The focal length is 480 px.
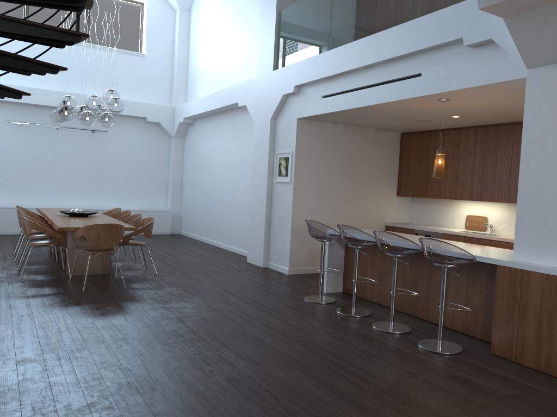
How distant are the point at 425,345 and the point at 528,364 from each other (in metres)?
0.84

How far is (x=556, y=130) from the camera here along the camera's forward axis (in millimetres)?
3984

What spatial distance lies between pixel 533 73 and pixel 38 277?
20.6ft

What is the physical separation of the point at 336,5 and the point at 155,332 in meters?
4.99

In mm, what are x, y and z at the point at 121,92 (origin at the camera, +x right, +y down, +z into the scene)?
(-3976, -2956, 12222)

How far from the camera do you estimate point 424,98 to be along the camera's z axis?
553cm

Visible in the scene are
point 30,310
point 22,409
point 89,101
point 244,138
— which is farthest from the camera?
point 244,138

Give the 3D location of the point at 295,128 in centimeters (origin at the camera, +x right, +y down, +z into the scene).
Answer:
(26, -128, 769)

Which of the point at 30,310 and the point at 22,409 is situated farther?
the point at 30,310

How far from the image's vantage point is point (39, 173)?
1140 centimetres

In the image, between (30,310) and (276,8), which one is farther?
(276,8)

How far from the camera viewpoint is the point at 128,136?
1238 centimetres

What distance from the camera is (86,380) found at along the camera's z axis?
3.31m

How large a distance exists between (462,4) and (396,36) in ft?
3.01

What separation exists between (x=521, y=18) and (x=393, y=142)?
15.8 ft

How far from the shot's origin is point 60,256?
8361 mm

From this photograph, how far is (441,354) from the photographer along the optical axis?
4.25 metres

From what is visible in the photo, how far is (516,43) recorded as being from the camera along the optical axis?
13.4 feet

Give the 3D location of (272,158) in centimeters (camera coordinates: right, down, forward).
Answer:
(-10, -86, 826)

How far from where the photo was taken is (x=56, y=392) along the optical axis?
310cm

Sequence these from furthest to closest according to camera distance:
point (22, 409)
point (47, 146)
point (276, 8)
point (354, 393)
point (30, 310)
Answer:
point (47, 146) → point (276, 8) → point (30, 310) → point (354, 393) → point (22, 409)

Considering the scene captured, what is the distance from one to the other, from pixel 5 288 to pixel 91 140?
6.81 meters

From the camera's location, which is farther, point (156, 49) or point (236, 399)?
point (156, 49)
